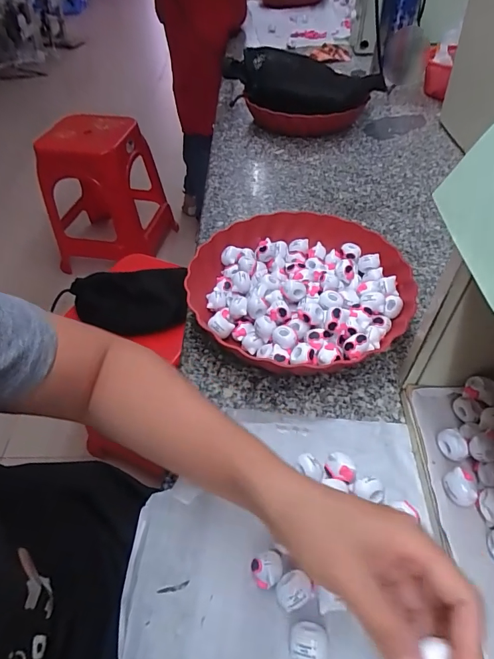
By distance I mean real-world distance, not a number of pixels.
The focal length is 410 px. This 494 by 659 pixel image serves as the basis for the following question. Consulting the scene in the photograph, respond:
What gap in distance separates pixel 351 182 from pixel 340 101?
201 mm

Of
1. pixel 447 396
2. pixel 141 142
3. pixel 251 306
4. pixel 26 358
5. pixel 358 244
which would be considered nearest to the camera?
pixel 26 358

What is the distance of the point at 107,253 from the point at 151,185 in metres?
0.423

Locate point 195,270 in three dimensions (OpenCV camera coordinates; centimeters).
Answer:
(-6.0, -6.9, 48.2)

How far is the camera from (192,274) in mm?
477

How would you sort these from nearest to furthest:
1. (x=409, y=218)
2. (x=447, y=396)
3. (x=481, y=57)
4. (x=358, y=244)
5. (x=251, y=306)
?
1. (x=447, y=396)
2. (x=251, y=306)
3. (x=358, y=244)
4. (x=409, y=218)
5. (x=481, y=57)

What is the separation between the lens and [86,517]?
1.324 feet

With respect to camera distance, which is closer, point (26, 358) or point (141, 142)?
point (26, 358)

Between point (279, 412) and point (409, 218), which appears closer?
point (279, 412)

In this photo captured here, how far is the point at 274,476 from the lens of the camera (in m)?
0.240

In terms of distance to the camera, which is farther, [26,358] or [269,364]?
[269,364]

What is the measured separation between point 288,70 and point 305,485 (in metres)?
0.845

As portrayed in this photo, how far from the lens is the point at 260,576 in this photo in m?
0.287

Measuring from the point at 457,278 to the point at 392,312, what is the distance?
154mm

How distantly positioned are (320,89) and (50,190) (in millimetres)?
1192

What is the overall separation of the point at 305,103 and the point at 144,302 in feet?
1.662

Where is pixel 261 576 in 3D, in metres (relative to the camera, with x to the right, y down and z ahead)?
(0.010, 0.173, 0.287)

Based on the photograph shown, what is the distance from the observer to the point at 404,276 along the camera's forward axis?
0.462m

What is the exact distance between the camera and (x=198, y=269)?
486 millimetres

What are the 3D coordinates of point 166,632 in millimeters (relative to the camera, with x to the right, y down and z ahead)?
(-55, 208, 282)

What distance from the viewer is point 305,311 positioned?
406mm

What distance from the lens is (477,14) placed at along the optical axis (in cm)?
65.5

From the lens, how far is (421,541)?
0.206 meters
